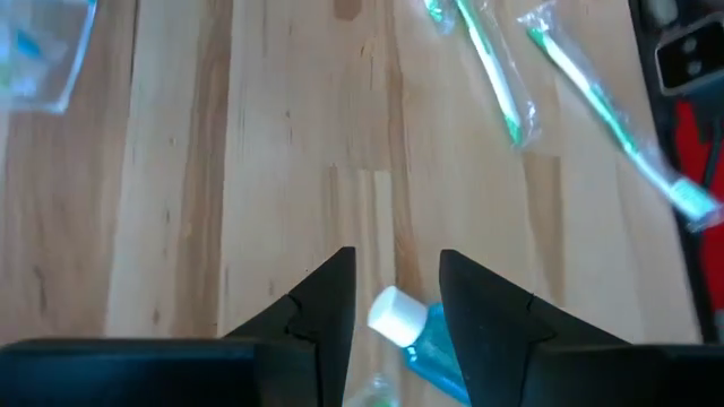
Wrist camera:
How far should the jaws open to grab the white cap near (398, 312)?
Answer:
roughly 2.8 cm
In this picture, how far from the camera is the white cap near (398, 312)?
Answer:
roughly 17.6 cm
